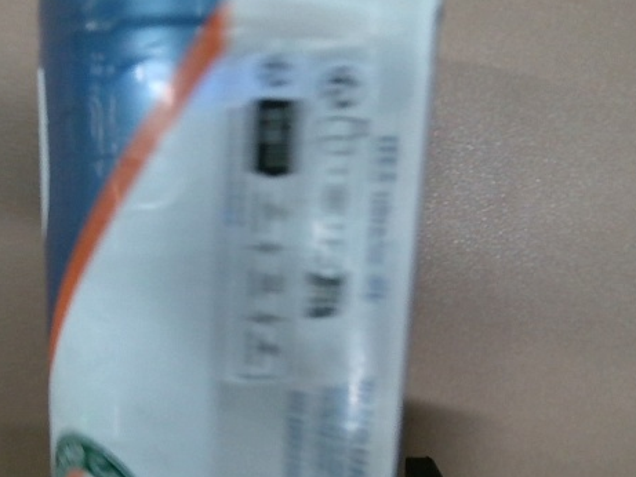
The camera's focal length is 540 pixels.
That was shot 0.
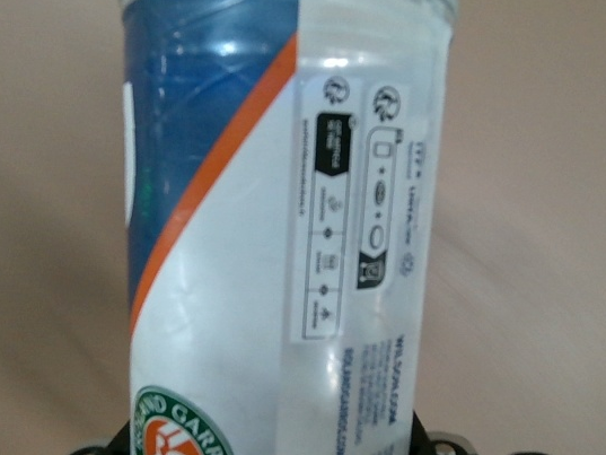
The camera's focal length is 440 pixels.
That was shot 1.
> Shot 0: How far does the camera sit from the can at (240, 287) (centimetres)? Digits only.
8.3
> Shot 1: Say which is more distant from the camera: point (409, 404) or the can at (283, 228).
point (409, 404)
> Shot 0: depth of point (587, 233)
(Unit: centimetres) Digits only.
15.8
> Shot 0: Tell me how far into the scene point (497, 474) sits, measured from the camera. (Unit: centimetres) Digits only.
16.6
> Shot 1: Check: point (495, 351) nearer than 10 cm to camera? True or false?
False
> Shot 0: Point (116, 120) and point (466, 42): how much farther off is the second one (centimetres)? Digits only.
7.0
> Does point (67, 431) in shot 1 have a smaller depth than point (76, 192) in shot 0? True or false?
False
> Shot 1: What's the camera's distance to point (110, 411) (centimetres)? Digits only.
28.1
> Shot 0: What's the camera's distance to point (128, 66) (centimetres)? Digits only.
7.9
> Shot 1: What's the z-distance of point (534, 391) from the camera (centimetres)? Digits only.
24.0
